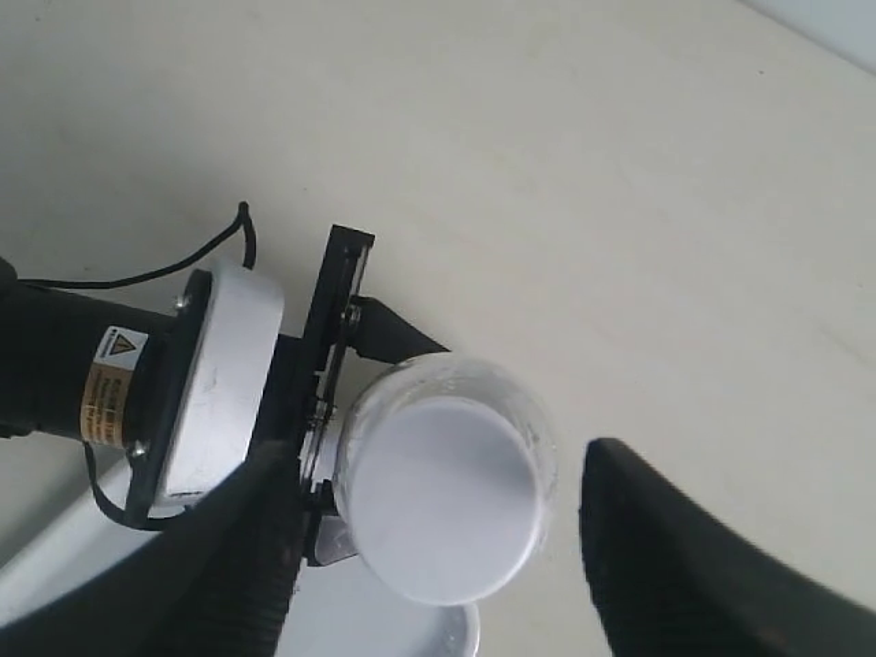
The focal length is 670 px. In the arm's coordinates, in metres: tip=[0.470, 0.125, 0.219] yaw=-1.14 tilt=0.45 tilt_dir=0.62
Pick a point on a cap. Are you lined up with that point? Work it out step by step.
Cap: at (441, 500)
Going straight down, the gripper lands at: (446, 487)
Offset right in the picture ≈ -0.001 m
Offset up in the picture ≈ -0.003 m
Picture right, in the arm's axes = (cos(yaw), sin(yaw)) = (cos(-1.14), sin(-1.14)) = (0.418, -0.909)
Picture up, in the arm's axes = (-sin(yaw), cos(yaw)) = (0.909, 0.418)
Move = offset right · picture right + offset up · picture up = -0.001 · (0.418, -0.909) + (-0.003) · (0.909, 0.418) = (-0.003, 0.000) m
New position = tip + move = (0.470, 0.125) + (-0.003, 0.000) = (0.467, 0.125) m
Length of the move = √((-0.003)² + 0.000²) = 0.003 m
Lined up (within 0.02 m)? 0.003 < 0.02, so yes
